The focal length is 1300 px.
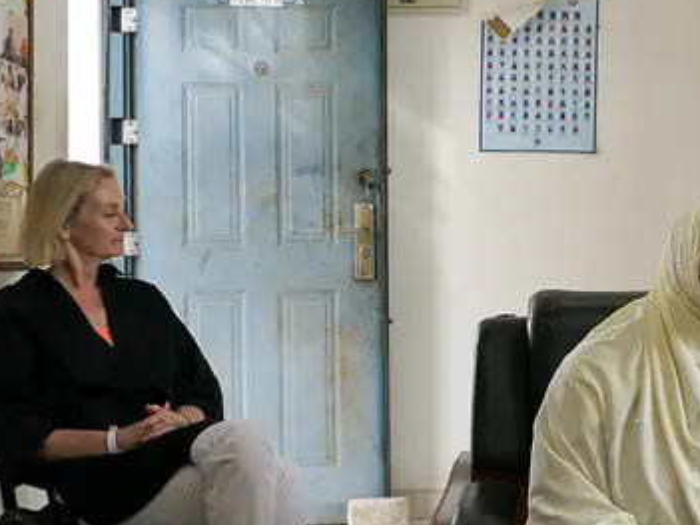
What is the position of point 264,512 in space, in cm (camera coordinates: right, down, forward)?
(-17, 51, 270)

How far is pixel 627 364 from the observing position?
6.97 feet

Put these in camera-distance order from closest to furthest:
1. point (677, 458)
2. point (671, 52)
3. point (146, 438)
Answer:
point (677, 458) → point (146, 438) → point (671, 52)

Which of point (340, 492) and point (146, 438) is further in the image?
point (340, 492)

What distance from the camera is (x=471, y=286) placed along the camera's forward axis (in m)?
4.79

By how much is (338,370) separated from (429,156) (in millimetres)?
849

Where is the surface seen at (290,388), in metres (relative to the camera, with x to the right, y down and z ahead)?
(-0.21, 0.45, 4.73)

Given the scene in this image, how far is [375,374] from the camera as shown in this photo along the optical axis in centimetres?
470

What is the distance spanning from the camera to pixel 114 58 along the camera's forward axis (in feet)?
15.9

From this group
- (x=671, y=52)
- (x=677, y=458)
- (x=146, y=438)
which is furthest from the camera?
(x=671, y=52)

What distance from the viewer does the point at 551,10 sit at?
4743 mm

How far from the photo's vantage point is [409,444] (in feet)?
15.8

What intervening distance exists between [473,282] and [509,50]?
2.79ft

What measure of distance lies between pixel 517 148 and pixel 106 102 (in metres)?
1.46

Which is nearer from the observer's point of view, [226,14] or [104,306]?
[104,306]

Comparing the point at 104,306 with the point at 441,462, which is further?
the point at 441,462

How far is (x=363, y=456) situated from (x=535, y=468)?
267cm

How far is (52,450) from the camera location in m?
2.72

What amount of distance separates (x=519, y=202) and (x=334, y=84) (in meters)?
0.78

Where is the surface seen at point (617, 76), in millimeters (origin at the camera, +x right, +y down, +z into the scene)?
(970, -679, 4709)

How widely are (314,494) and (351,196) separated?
1.07 m

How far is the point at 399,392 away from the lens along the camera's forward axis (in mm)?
4823

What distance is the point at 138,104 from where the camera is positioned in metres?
4.82
